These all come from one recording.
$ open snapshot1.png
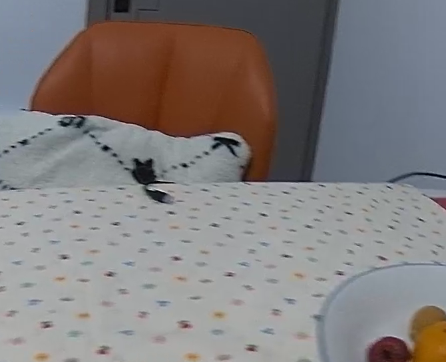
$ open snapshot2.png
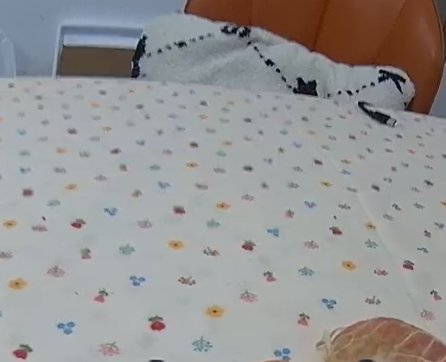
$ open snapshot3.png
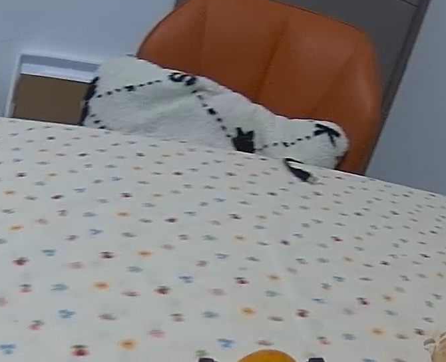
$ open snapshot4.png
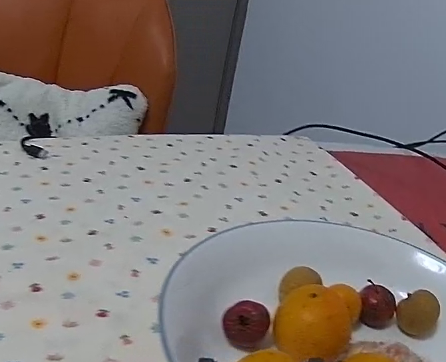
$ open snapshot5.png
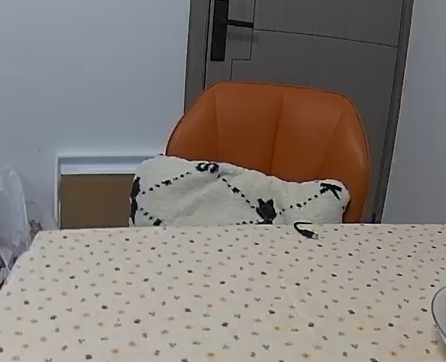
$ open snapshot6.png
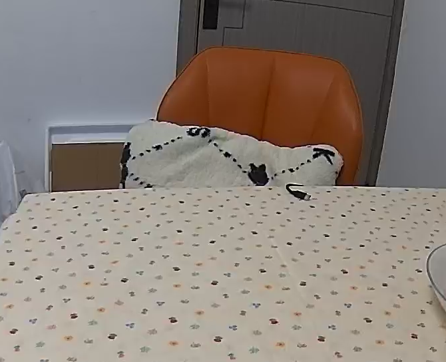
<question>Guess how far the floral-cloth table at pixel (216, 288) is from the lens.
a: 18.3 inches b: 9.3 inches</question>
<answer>a: 18.3 inches</answer>
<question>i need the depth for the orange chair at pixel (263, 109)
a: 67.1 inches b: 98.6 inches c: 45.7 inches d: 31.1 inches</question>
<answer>c: 45.7 inches</answer>
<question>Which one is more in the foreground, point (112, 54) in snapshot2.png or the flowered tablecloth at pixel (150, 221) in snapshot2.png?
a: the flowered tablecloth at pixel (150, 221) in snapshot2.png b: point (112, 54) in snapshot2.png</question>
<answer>a: the flowered tablecloth at pixel (150, 221) in snapshot2.png</answer>
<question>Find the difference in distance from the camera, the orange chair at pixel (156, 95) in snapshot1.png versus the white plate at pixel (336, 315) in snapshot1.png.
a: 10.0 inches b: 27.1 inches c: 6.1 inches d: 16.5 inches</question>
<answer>b: 27.1 inches</answer>
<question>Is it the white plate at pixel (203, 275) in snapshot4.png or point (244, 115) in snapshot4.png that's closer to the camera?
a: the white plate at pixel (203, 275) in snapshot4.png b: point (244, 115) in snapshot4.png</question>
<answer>a: the white plate at pixel (203, 275) in snapshot4.png</answer>
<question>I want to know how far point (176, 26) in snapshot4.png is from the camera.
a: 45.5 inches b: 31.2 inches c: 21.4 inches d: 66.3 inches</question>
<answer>d: 66.3 inches</answer>
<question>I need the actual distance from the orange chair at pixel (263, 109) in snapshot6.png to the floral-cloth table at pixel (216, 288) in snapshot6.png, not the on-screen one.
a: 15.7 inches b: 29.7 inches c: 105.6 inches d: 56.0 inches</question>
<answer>b: 29.7 inches</answer>
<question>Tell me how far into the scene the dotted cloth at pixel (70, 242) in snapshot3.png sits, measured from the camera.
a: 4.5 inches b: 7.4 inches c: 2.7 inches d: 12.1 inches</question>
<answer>d: 12.1 inches</answer>
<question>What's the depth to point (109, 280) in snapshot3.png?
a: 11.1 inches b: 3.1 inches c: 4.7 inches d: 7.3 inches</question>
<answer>a: 11.1 inches</answer>
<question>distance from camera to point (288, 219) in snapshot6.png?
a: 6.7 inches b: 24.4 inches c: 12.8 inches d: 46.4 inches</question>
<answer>b: 24.4 inches</answer>
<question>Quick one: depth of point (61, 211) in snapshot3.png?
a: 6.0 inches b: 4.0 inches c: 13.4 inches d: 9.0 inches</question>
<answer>c: 13.4 inches</answer>
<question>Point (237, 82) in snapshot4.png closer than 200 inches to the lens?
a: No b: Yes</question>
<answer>b: Yes</answer>
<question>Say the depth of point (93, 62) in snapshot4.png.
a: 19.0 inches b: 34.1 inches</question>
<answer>b: 34.1 inches</answer>
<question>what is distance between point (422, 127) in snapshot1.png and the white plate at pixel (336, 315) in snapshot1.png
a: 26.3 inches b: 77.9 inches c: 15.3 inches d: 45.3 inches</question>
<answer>d: 45.3 inches</answer>
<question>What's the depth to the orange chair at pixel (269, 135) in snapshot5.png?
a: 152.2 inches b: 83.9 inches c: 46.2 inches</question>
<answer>c: 46.2 inches</answer>
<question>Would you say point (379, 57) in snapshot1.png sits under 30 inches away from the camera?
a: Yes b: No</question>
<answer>b: No</answer>
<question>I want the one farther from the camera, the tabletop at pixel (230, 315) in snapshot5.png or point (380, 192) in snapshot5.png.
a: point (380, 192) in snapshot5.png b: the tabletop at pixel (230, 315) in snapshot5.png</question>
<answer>a: point (380, 192) in snapshot5.png</answer>
